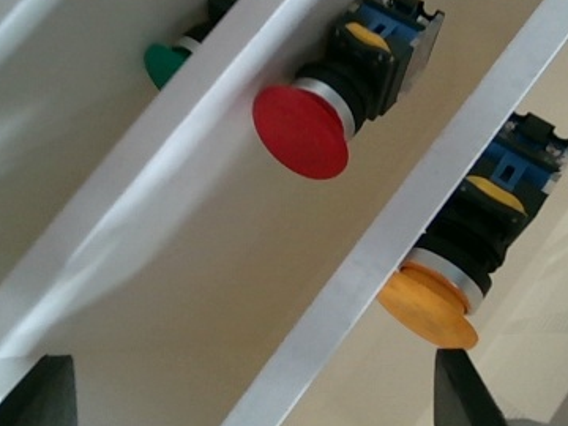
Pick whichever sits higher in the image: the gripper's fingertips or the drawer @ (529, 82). the drawer @ (529, 82)
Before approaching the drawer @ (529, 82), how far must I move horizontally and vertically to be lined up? right 7.5 cm and up 7.6 cm
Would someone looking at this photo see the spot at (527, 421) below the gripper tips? yes
